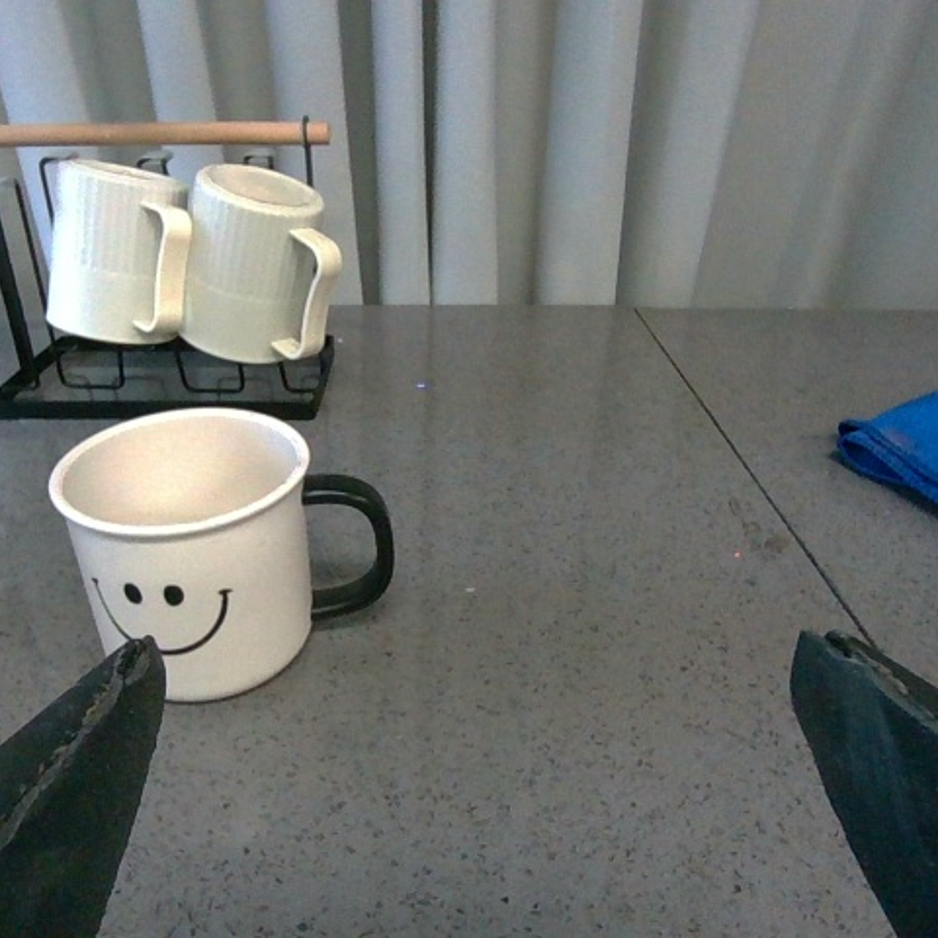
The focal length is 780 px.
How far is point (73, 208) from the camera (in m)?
0.452
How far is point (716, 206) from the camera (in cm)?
70.5
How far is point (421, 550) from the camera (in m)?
0.392
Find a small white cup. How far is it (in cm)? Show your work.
Pixel: (124, 225)
Endpoints: (111, 340), (127, 167)
Size in the image = √((127 - 111)² + (340 - 167)²) = 174 px
Physical size ≈ 10.2 cm
Distance = focal length × physical size / size in the image = 780 × 10.2 / 174 = 45.7 cm
